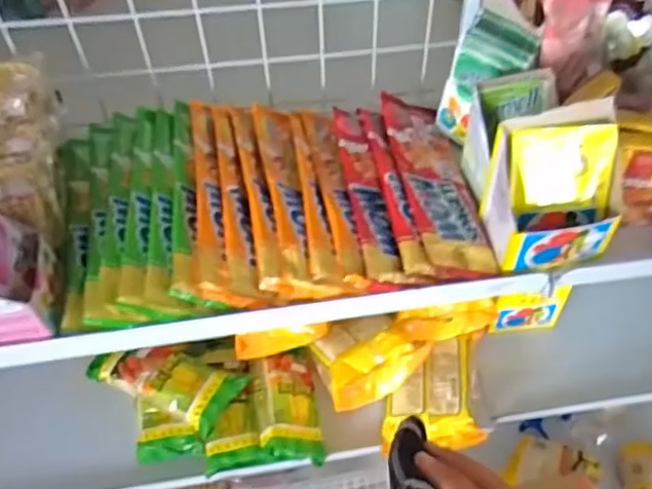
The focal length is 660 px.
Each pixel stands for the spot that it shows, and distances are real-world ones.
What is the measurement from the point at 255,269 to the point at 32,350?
0.589 meters

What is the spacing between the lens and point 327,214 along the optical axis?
2.203 ft

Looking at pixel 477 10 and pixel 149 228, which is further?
pixel 477 10

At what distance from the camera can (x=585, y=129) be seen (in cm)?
61.6

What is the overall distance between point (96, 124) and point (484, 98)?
0.415 m

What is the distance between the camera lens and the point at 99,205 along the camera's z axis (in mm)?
691

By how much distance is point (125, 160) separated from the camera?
718 millimetres

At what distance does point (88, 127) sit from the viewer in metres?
0.771

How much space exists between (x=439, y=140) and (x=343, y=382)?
31.7 cm

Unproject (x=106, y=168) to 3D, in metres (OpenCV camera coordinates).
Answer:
(-0.218, -0.070, 0.720)

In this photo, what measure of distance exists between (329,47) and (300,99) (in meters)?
0.068

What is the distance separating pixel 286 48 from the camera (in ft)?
2.613

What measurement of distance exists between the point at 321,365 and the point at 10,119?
45.8 centimetres

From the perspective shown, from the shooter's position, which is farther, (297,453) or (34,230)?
(297,453)

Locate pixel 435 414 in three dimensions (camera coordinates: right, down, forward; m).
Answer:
(0.146, 0.225, 0.841)

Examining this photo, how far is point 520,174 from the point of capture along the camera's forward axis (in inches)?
24.83

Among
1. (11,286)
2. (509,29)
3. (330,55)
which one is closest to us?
(11,286)

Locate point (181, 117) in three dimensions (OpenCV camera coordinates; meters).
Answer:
(-0.149, -0.129, 0.758)

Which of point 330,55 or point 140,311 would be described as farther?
point 330,55

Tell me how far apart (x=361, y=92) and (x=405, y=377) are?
1.166 ft

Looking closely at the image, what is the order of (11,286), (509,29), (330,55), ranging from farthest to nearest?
(330,55)
(509,29)
(11,286)

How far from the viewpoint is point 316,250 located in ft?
2.110

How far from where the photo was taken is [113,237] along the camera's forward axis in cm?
65.3
